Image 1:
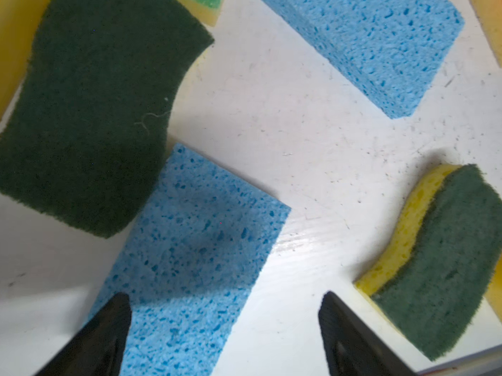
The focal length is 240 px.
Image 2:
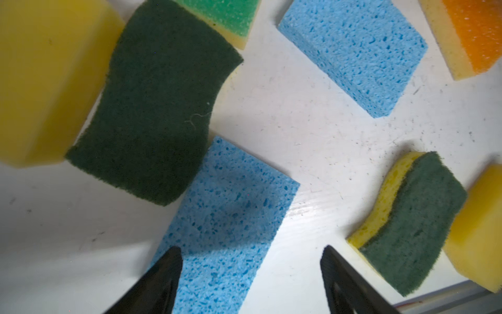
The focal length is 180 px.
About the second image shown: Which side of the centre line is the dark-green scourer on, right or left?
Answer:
Left
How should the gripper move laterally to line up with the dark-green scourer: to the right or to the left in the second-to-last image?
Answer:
Left
